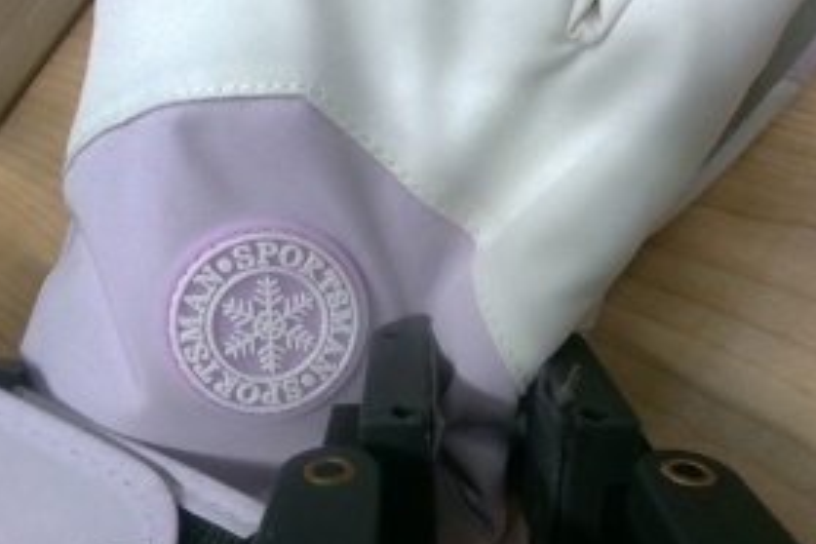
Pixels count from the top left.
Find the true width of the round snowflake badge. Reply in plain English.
In reality, the round snowflake badge is 26 mm wide.
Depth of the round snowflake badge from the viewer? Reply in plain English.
Judging by eye, the round snowflake badge is 89 mm from the camera.
